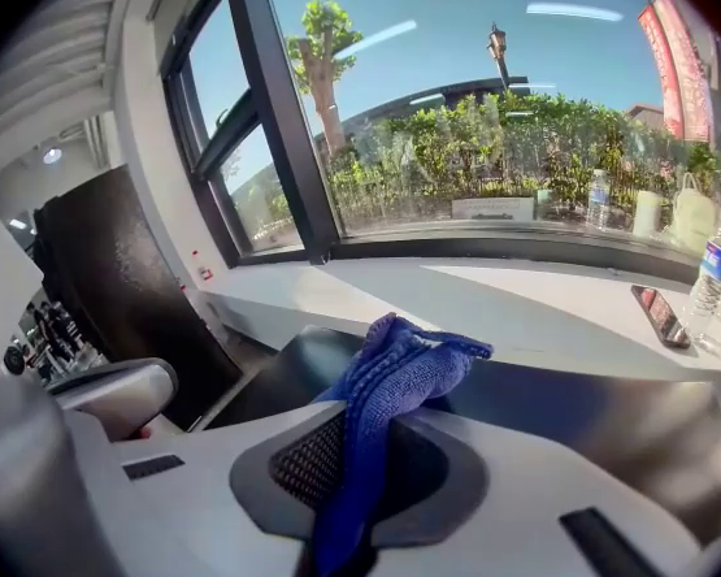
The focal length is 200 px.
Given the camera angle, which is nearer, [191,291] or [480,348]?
[480,348]

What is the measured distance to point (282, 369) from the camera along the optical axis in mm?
172

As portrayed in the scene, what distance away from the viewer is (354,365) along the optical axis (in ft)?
0.334

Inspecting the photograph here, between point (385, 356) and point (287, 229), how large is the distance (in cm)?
95.3

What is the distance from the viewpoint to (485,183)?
1.466ft

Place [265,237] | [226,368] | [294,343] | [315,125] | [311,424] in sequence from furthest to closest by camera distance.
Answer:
1. [265,237]
2. [226,368]
3. [315,125]
4. [294,343]
5. [311,424]

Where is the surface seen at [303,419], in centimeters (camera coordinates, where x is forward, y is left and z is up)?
(7.4, 2.6, -5.7)

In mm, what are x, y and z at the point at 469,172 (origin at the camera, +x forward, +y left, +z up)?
(453, -288, 316)

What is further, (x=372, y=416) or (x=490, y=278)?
(x=490, y=278)

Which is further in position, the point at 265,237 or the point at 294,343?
the point at 265,237

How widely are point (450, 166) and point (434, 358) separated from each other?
22.44 inches

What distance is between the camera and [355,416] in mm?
80

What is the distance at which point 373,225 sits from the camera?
688 millimetres

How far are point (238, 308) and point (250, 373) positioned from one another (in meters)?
0.371

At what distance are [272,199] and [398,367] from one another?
3.279 feet

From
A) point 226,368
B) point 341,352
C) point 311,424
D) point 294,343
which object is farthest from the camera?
point 226,368

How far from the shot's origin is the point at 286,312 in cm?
51.4

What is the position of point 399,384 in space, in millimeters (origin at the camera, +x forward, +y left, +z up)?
(82, -18, -43)

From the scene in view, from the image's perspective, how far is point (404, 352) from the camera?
0.095 meters

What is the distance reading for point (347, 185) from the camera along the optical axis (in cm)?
65.1

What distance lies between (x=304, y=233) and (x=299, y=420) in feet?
2.219

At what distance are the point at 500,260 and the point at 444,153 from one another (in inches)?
12.55

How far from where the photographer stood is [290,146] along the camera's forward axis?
54.1cm
